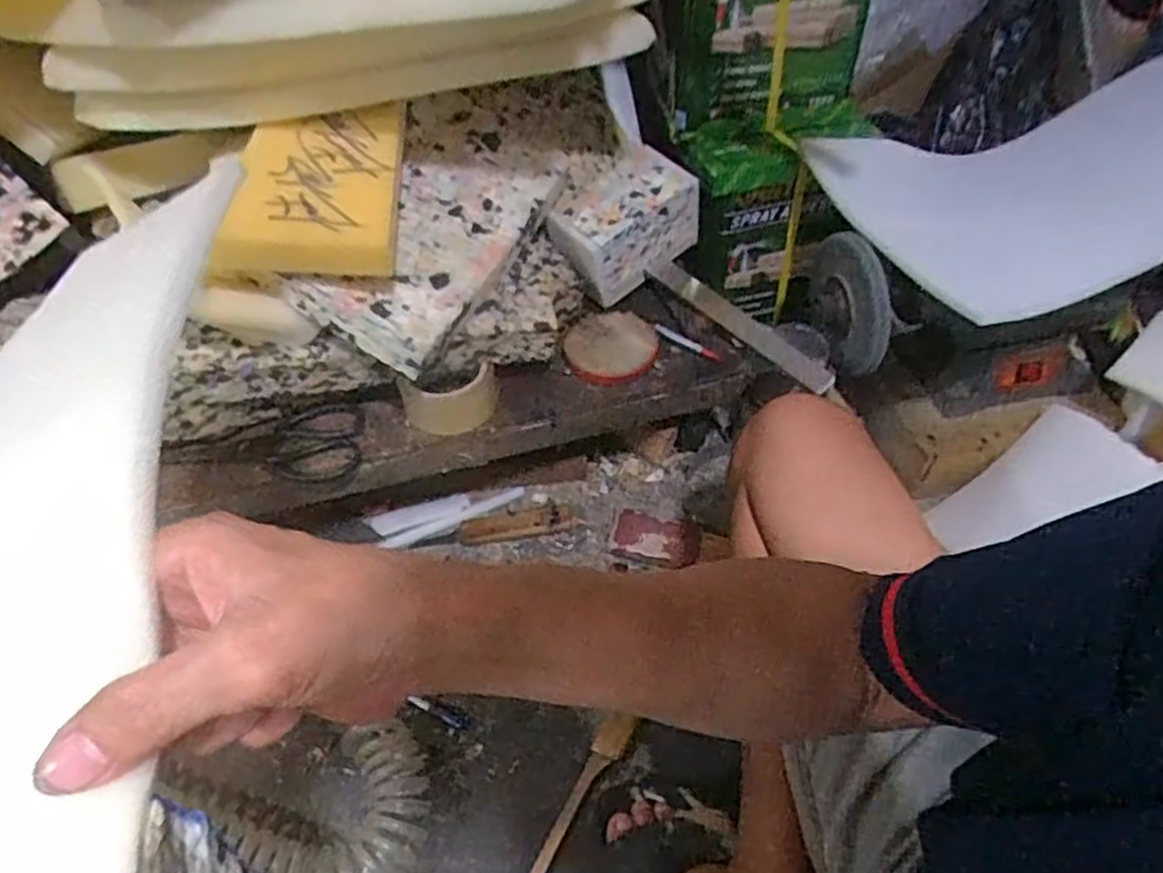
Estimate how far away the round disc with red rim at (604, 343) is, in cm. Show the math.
Endpoints: (562, 346), (659, 346)
Real span ~ 10.7 cm
Span in the image = 659 - 562 = 97 px
Focal length ~ 740 px
Distance from the camera = focal length * real span / span in the image = 740 * 10.7 / 97 = 81.6 cm
